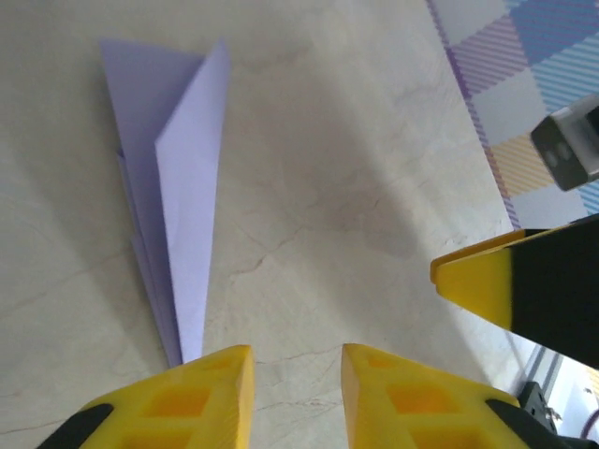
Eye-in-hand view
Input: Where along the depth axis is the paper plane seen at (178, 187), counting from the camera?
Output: The paper plane seen at (178, 187) has a depth from the camera of 6.9 in.
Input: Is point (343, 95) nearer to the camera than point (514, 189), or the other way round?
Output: Of point (514, 189) and point (343, 95), nearest the camera position is point (343, 95).
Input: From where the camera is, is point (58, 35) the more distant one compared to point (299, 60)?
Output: No
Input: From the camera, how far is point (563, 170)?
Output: Point (563, 170) lies at roughly 8.3 in from the camera.
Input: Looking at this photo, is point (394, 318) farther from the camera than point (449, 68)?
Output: No
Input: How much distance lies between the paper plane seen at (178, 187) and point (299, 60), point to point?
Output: A straight line from the paper plane seen at (178, 187) to point (299, 60) would be 7.2 in long.
